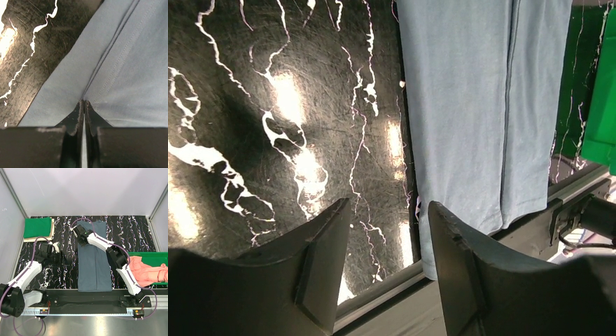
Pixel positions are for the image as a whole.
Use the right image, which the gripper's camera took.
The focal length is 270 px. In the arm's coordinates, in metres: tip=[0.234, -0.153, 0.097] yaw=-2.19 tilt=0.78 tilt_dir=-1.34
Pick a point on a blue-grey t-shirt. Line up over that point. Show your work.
Blue-grey t-shirt: pixel (476, 105)
Going straight down, the gripper lands at: (330, 165)
Gap right in the image ≈ 0.157 m
Gap up in the image ≈ 0.043 m
Image right, in the arm's axes = (cos(yaw), sin(yaw)) = (cos(-2.19), sin(-2.19)) = (-0.580, -0.814)
Image up, in the arm's axes = (-sin(yaw), cos(yaw)) = (0.814, -0.580)
Move = gap right * image right + gap up * image up = 0.157 * (-0.580, -0.814) + 0.043 * (0.814, -0.580) = (-0.056, -0.153) m
Goal = tip + move = (0.234, -0.153) + (-0.056, -0.153) = (0.178, -0.306) m
Distance to move = sqrt((-0.056)^2 + (-0.153)^2) = 0.163 m
Lined up before the move (within 0.02 m)? 0.163 >= 0.02, so no
